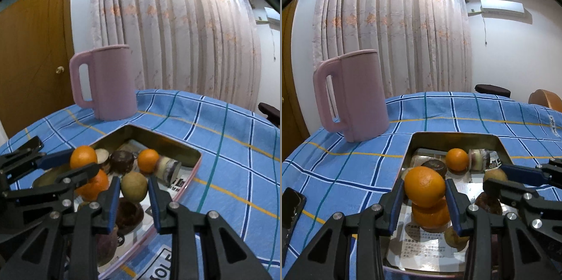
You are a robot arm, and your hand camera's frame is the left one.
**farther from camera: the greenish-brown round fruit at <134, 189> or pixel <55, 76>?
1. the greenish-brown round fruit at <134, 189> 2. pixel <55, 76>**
2

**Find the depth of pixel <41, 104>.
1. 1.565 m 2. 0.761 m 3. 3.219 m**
2

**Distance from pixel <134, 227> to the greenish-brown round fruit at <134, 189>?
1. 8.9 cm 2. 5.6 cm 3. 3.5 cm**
2

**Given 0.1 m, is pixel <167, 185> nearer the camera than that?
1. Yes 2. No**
2

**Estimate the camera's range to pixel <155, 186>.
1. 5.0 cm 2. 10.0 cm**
2

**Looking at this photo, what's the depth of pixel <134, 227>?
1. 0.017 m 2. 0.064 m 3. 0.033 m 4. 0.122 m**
4

